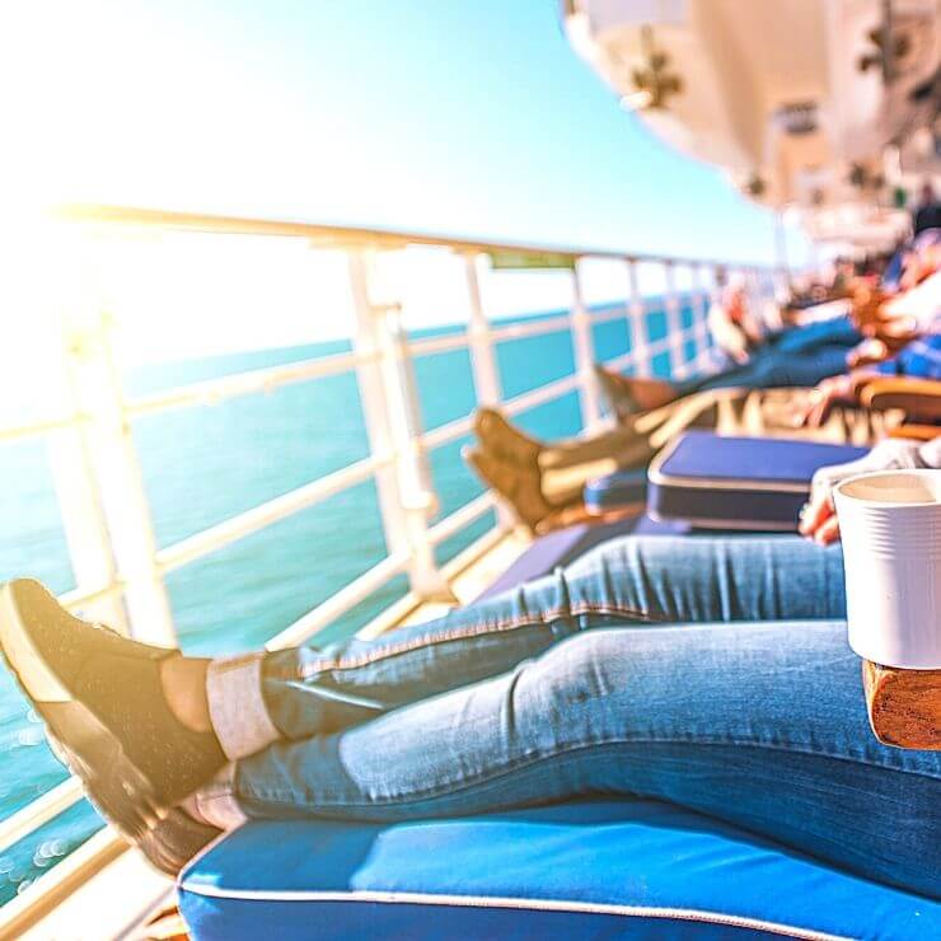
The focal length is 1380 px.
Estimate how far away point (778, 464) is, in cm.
271.6
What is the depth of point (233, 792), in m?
2.16
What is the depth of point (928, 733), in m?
1.62
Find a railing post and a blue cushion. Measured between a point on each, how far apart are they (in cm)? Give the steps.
Railing post: at (394, 430), depth ≈ 389.7 cm
Blue cushion: at (736, 480), depth ≈ 270.4 cm
Gap in the image plane ≈ 74.7 cm
Depth gap = 389.7 − 270.4 = 119.3 cm
Straight-line distance = √(gap in the image plane² + depth gap²) = √(74.7² + 119.3²) = 140.8 cm
